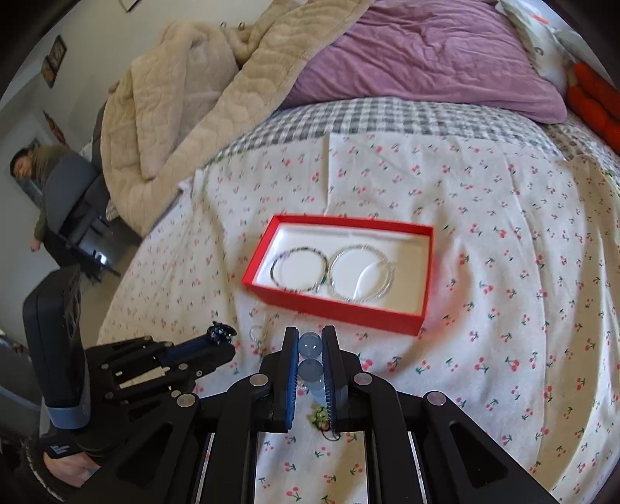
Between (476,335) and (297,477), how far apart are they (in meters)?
0.219

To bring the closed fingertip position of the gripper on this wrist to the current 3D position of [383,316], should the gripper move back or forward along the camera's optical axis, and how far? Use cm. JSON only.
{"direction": "forward", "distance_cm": 5.8}

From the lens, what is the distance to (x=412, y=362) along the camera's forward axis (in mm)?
193

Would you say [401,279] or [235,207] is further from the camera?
[235,207]

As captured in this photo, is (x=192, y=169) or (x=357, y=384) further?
(x=192, y=169)

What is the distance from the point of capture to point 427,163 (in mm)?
291

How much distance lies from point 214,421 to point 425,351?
192 millimetres

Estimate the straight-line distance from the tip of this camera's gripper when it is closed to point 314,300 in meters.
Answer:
0.080

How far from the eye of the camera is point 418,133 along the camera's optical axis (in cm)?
31.0

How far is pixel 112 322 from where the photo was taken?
0.389 meters

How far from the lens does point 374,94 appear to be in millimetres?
416

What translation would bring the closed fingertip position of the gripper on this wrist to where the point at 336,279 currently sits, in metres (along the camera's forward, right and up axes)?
(0.101, 0.024, 0.030)

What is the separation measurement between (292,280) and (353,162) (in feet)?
0.683

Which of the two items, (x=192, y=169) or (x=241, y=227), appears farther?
(x=192, y=169)

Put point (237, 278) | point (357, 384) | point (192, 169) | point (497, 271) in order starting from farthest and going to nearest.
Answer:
point (192, 169)
point (237, 278)
point (497, 271)
point (357, 384)

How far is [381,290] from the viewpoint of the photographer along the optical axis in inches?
8.36

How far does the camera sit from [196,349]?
173mm

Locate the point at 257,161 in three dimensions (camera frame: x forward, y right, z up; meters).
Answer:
(0.396, -0.098, 0.204)

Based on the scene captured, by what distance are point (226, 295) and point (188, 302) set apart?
0.075 metres

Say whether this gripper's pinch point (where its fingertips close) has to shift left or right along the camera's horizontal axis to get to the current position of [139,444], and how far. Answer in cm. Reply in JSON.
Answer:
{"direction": "left", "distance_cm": 5.0}

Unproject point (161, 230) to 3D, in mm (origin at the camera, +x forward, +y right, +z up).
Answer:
(469, -345, 99)

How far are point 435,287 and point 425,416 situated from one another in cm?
19.1

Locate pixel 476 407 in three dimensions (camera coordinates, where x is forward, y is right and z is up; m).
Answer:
(0.151, 0.148, -0.121)

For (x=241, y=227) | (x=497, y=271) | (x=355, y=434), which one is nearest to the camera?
(x=355, y=434)

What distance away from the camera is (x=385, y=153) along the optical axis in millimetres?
309

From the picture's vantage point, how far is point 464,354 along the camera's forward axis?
18.0cm

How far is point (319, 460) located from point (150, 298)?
393 millimetres
